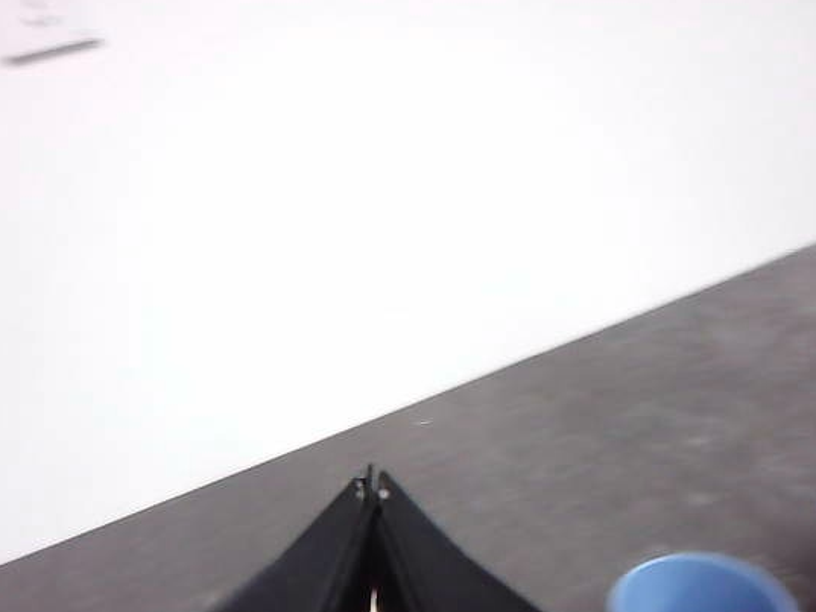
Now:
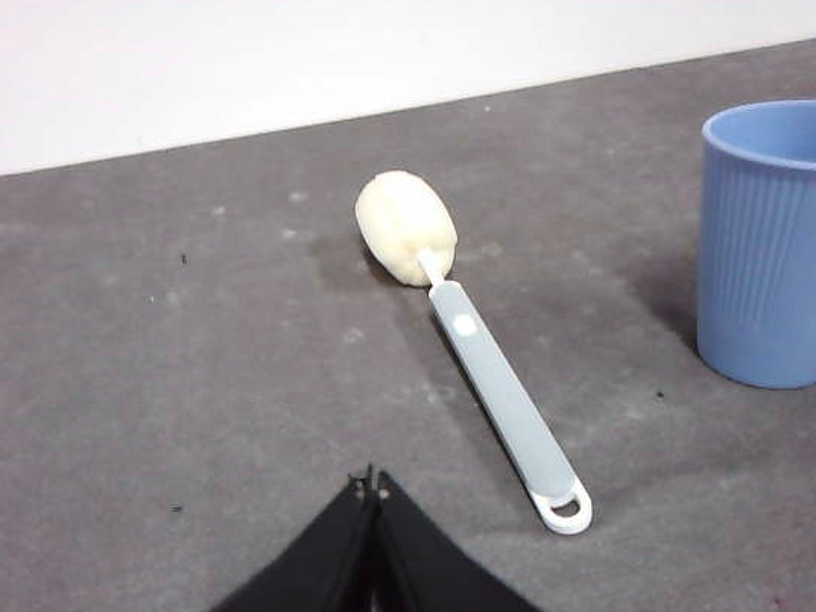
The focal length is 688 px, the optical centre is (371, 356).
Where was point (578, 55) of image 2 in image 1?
[479, 361]
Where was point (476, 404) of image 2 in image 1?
out of view
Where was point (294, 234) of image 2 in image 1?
out of view
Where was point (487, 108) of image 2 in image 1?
[413, 426]
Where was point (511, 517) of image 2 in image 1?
out of view
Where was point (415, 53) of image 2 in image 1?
[343, 391]
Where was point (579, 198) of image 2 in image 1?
[509, 547]
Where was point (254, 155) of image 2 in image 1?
[217, 516]
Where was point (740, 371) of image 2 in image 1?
out of view
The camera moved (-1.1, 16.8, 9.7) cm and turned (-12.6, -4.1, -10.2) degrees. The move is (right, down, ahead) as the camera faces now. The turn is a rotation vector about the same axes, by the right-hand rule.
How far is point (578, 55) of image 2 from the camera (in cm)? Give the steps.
Match in image 1: (479, 361)
Lens distortion: small
Corrected for the turn = (479, 361) rotated by (12.6, 4.1, 10.2) degrees = (544, 232)
Parallax in y = 232 - 55 = 177 px
Pixels from centre = 232 - 356 = -124 px
Depth = (focal length * move down - pixels from centre * move ahead) / parallax = (688 * 16.8 - (-124) * 9.7) / 177 = (11558.4 - (-1202.8)) / 177 = 12761.2 / 177 = 72.1 cm
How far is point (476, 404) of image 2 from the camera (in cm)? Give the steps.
Match in image 1: out of view, so can't triangulate
Depth ≈ 31.9 cm
